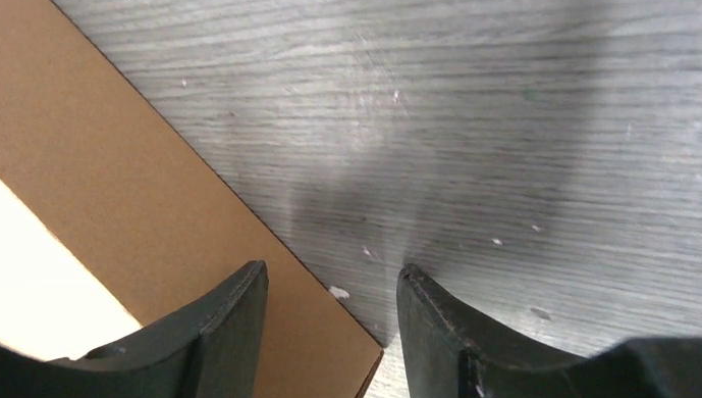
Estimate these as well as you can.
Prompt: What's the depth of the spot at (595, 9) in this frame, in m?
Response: 0.095 m.

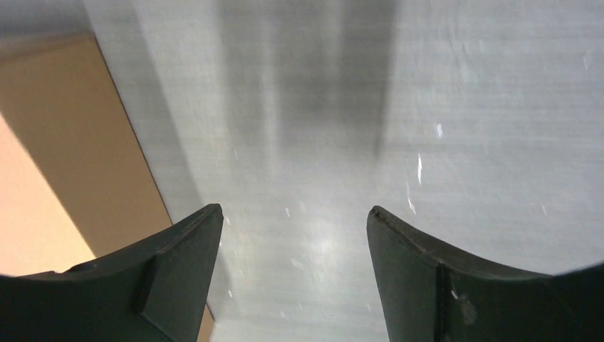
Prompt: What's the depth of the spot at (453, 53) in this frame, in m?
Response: 0.136 m.

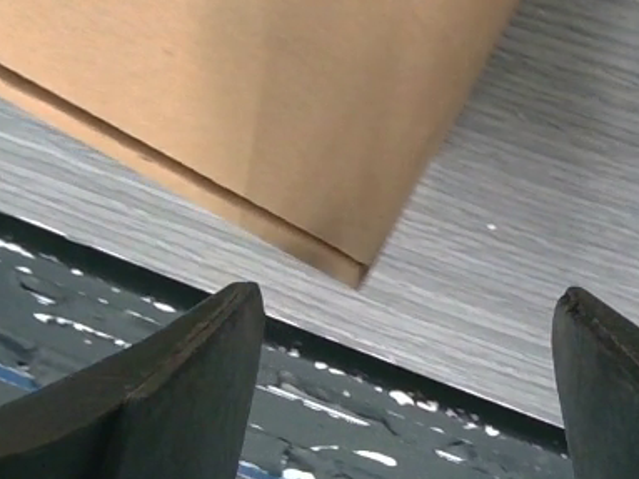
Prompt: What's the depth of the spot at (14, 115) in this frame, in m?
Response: 0.231 m.

